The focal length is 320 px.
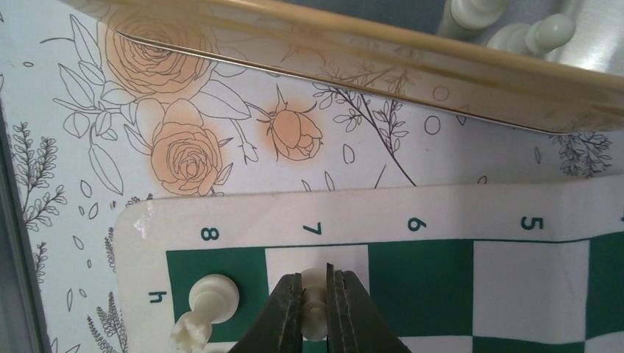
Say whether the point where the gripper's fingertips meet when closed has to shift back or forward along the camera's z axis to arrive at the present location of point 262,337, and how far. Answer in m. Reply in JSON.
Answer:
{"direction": "back", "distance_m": 0.036}

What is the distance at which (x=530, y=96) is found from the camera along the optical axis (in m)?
0.066

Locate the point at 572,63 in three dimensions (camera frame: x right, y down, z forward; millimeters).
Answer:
(84, -37, 101)

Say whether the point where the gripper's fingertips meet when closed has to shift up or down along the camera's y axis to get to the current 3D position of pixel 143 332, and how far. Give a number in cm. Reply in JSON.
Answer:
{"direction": "down", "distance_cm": 2.5}

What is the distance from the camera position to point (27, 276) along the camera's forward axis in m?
0.122

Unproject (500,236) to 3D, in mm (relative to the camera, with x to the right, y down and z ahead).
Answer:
(65, 20, 110)

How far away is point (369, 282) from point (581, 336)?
7.8 centimetres

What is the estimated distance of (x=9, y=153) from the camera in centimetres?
11.5

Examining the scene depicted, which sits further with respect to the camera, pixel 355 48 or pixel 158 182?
pixel 158 182

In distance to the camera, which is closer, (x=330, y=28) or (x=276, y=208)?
(x=330, y=28)

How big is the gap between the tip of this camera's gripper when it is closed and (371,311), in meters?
0.029

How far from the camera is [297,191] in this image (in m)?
0.113

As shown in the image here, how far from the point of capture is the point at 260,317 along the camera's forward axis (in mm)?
67

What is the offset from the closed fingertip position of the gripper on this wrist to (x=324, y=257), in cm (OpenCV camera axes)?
(0.2, -0.6, 1.9)

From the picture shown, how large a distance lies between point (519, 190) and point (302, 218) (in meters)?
0.075

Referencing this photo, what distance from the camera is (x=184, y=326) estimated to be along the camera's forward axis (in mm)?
92

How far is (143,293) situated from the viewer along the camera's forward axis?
119mm

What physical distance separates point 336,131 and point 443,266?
0.202ft

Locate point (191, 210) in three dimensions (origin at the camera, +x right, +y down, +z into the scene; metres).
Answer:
(-0.044, 0.011, 0.114)

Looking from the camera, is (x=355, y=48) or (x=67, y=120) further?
(x=67, y=120)

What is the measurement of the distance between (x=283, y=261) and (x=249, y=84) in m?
0.064

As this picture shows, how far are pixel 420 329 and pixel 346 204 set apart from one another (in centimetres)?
5.5

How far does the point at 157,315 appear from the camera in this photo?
0.120 m

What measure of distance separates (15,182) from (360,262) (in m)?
0.131

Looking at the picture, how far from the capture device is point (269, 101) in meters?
0.109
